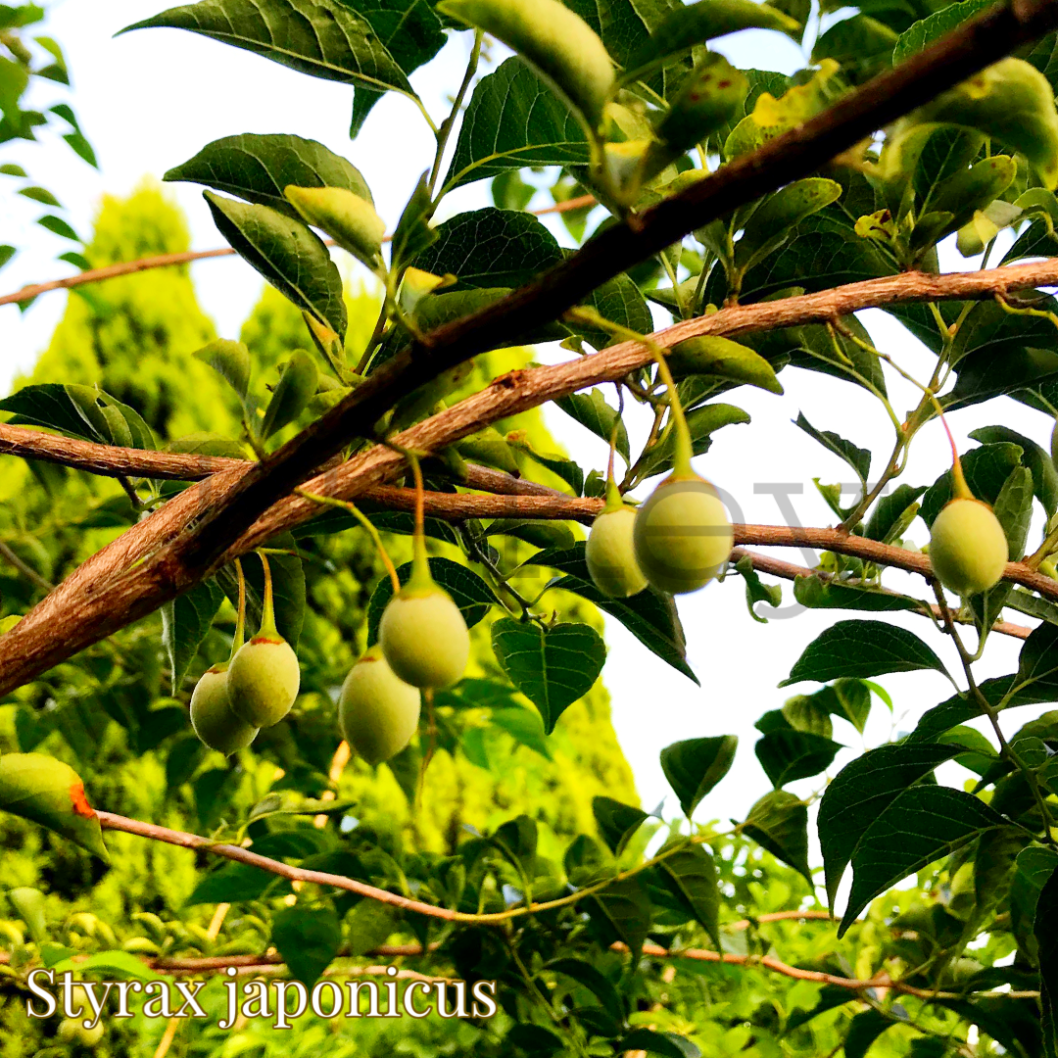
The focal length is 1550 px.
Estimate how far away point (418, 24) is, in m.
0.21
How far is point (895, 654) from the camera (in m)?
0.25
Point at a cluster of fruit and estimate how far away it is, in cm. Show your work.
Pixel: (366, 688)
Edge pixels: (190, 711), (467, 642)
Apparent size = √((467 − 190)² + (711 − 642)²) = 285 px
Real size ≈ 3.4 cm
Distance = focal length × real size ÷ apparent size = 1550 × 3.4 ÷ 285 = 18.5 cm
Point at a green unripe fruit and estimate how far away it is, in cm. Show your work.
Pixel: (377, 709)
Edge pixels: (370, 648), (382, 761)
Apparent size = √((382 − 370)² + (761 − 648)²) = 114 px
Real size ≈ 1.3 cm
Distance = focal length × real size ÷ apparent size = 1550 × 1.3 ÷ 114 = 17.7 cm
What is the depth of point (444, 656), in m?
0.17
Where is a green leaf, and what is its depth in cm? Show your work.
Pixel: (267, 168)
Edge pixels: (167, 172), (360, 174)
Apparent size = √((360 − 167)² + (174 − 172)²) = 193 px
Real size ≈ 2.5 cm
Distance = focal length × real size ÷ apparent size = 1550 × 2.5 ÷ 193 = 20.1 cm
